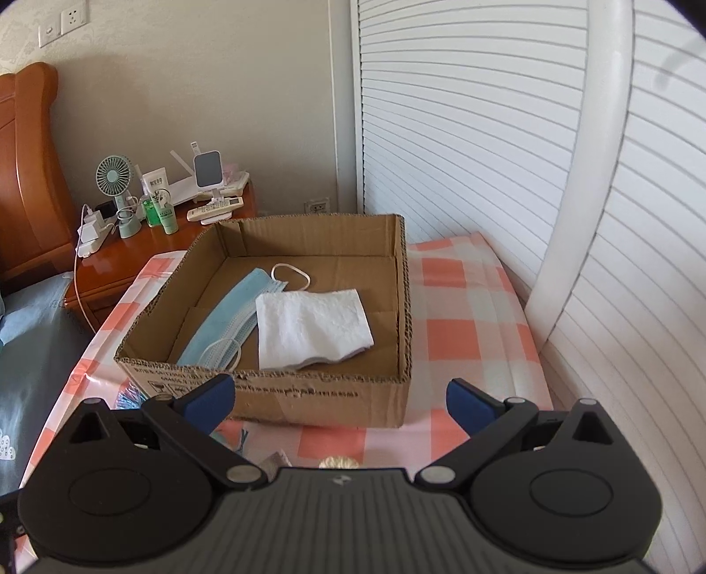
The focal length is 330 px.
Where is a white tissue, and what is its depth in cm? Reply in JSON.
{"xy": [302, 327], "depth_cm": 32.2}
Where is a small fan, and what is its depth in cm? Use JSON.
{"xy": [114, 174], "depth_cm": 60.2}
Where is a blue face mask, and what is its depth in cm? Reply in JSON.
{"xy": [219, 339], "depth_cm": 31.3}
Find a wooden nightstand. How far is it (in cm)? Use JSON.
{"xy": [106, 273], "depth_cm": 57.6}
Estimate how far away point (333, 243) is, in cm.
43.3
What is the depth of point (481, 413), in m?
0.10
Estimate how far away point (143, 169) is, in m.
0.78
